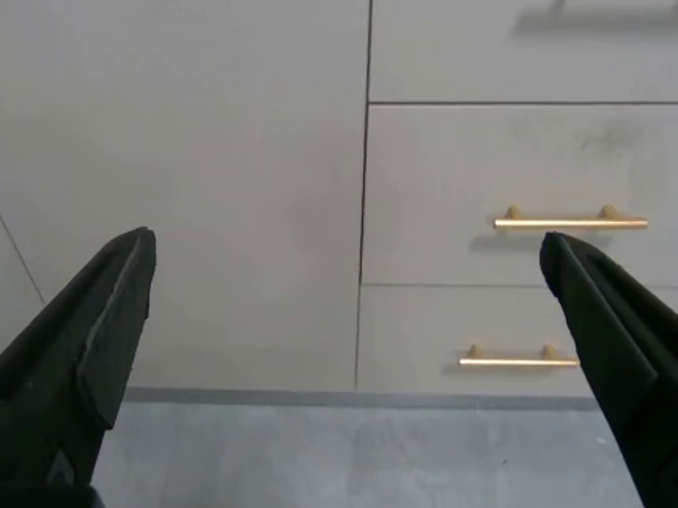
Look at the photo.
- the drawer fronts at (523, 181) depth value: 51.0 centimetres
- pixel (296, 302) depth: 63.0 centimetres
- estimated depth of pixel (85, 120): 47.1 centimetres
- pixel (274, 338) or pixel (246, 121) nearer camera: pixel (246, 121)
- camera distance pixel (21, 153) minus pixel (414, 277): -9.7 centimetres
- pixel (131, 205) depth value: 53.6 centimetres
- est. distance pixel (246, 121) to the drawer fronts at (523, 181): 27.0 centimetres
